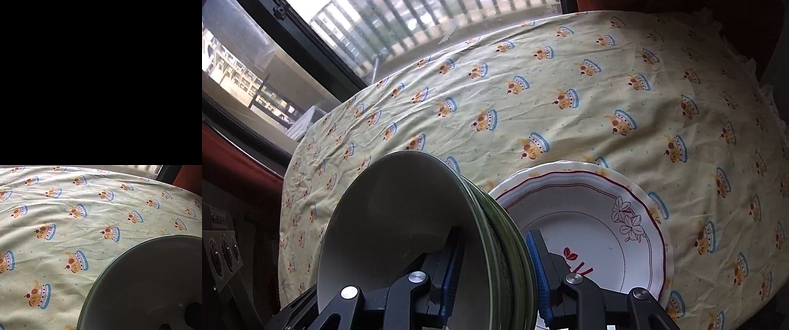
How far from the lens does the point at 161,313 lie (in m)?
0.110

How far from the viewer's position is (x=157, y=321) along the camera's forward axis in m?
0.108

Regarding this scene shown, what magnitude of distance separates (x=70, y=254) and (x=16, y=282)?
0.312 feet

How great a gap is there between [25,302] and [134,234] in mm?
224

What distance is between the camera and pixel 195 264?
0.102m

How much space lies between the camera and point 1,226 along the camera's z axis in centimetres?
27.9

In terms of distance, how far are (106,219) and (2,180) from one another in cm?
29.5

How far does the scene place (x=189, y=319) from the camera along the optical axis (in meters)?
0.104

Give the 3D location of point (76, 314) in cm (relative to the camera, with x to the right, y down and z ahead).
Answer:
(-3.5, 8.7, 21.6)

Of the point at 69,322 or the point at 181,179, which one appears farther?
the point at 181,179

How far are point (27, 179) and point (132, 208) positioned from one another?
264mm

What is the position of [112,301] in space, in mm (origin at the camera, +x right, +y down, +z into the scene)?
(6, 28, 88)

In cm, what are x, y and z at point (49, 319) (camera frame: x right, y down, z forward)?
(-7.1, 9.0, 20.5)

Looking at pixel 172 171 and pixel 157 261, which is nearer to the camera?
pixel 157 261

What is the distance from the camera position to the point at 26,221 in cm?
29.6

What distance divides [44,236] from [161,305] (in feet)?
0.760

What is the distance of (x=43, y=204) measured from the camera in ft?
1.084

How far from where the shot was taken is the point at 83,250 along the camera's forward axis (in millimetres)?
281

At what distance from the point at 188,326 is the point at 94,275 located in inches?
6.63

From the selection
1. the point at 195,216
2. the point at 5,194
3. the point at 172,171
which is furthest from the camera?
the point at 172,171

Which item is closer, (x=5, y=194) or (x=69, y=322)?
(x=69, y=322)

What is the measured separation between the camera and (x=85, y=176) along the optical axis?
1.359ft

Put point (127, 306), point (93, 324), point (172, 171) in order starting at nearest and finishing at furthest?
point (93, 324) < point (127, 306) < point (172, 171)
